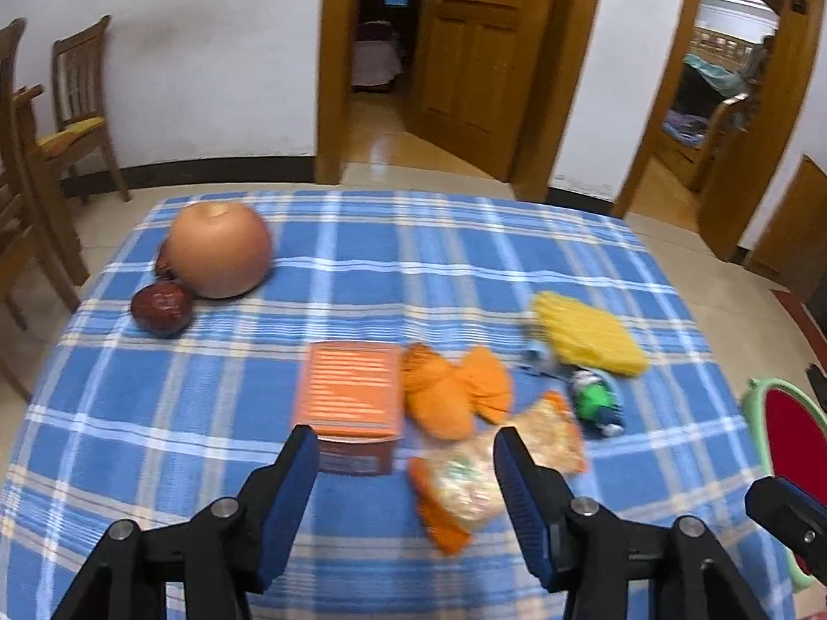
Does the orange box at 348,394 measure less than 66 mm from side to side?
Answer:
Yes
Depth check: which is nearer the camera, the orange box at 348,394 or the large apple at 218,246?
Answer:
The orange box
